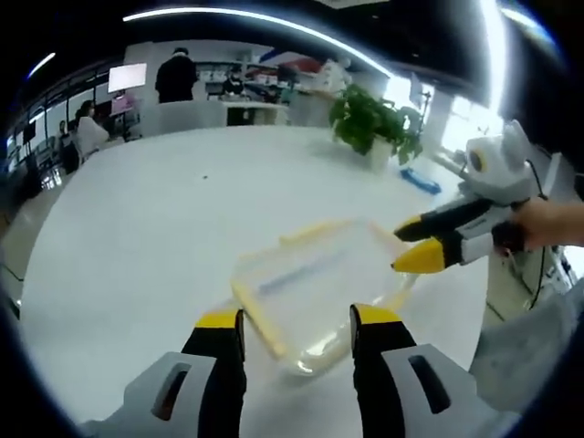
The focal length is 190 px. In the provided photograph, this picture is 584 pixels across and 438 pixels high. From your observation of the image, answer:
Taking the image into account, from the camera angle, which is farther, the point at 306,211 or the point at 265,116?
the point at 265,116

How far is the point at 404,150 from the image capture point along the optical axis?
2.011 ft

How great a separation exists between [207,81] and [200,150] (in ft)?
13.931

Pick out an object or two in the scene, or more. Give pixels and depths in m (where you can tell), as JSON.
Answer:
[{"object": "clear plastic food container", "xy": [315, 287]}, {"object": "white table", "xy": [164, 219], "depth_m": 0.281}, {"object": "counter", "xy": [219, 111], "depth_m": 0.842}, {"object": "potted green plant", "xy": [374, 123], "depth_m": 0.521}]

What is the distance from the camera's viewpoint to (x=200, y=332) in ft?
0.239

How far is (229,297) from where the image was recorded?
0.198m

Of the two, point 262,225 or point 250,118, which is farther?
point 250,118

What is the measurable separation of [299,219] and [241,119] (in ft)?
11.170

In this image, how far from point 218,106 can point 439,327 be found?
1.153 metres

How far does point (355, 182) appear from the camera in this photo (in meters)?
0.523

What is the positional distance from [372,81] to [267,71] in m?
2.624

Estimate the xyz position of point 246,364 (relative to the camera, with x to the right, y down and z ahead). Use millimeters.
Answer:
(-47, 135, 140)

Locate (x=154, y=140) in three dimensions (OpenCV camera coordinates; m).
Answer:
(-0.671, -0.376, 0.669)

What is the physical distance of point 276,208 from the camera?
0.360m

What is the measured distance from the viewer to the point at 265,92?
12.340ft

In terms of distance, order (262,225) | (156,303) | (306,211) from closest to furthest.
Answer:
1. (156,303)
2. (262,225)
3. (306,211)

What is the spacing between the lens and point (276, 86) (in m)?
3.733

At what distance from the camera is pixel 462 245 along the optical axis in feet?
0.404
